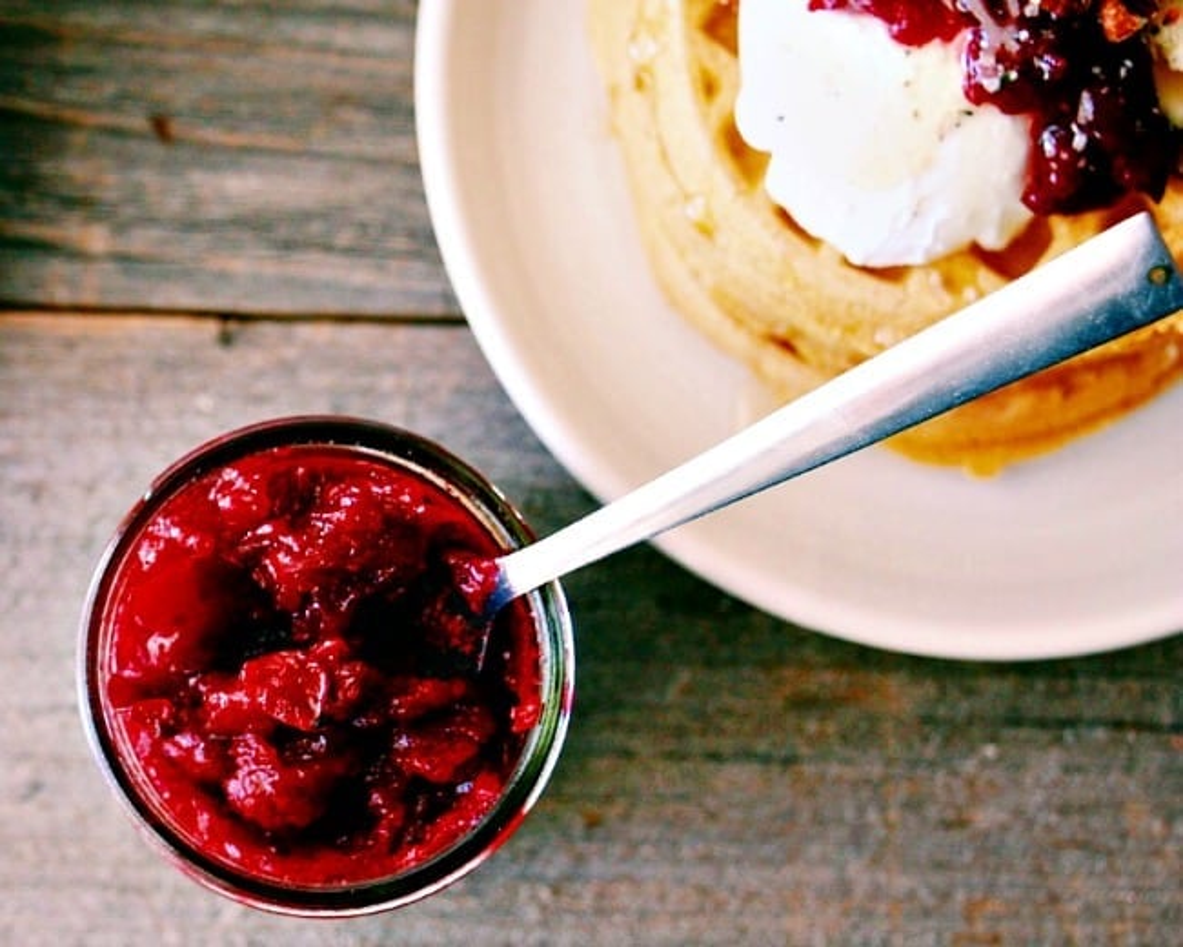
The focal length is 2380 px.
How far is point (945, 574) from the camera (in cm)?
39.3
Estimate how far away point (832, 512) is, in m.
0.395
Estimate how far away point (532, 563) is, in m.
0.355
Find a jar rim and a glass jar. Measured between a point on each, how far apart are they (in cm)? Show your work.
Jar rim: pixel (535, 605), depth ≈ 36.2 cm
Glass jar: pixel (319, 669), depth ≈ 34.7 cm
Difference across the image ≈ 3.2 cm
Depth difference = 36.2 - 34.7 = 1.5 cm
Total distance = √(difference across the image² + depth difference²) = √(3.2² + 1.5²) = 3.5 cm
